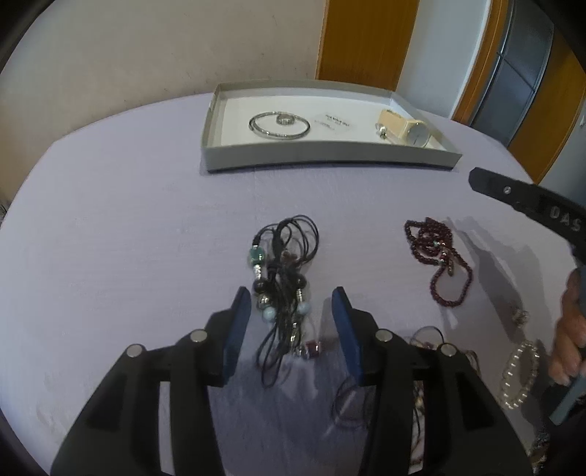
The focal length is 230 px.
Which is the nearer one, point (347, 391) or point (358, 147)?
point (347, 391)

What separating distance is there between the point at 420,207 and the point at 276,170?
13.8 centimetres

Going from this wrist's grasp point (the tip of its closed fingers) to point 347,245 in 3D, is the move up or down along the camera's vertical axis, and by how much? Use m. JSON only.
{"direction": "up", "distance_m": 0.031}

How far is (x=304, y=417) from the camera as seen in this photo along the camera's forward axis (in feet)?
0.30

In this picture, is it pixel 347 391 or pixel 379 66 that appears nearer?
pixel 347 391

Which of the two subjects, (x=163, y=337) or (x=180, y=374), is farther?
(x=163, y=337)

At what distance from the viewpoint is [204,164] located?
0.629 ft

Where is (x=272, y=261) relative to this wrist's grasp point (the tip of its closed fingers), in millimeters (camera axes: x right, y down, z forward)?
(-12, -22, 4)

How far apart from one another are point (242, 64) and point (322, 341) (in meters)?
0.41

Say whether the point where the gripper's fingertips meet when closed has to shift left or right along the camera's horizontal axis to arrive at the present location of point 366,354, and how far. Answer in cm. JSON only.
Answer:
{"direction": "right", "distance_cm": 2.6}

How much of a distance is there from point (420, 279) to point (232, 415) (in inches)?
5.91

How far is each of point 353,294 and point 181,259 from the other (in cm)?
11.4

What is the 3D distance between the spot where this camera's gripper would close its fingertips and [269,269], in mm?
22

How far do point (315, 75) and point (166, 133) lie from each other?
27.8 centimetres

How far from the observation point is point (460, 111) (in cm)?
37.0

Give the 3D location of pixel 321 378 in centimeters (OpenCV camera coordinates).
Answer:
(1.5, 7.5, 10.5)

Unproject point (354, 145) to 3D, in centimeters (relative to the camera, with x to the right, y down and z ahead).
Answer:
(5.6, -8.6, 18.6)

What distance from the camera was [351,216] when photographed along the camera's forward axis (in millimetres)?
169

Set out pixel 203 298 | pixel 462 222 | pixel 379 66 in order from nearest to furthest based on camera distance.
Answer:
pixel 203 298, pixel 462 222, pixel 379 66

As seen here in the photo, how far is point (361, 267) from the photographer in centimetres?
14.5

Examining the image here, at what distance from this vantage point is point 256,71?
1.020 feet

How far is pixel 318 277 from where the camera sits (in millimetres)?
139

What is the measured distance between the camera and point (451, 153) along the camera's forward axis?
208 millimetres

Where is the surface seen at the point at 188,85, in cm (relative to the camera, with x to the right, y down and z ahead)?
(-18.8, -27.8, 30.2)

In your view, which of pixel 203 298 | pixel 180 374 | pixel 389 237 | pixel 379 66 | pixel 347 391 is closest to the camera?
pixel 180 374

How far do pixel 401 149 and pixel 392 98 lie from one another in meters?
0.21

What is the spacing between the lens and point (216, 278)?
0.13 meters
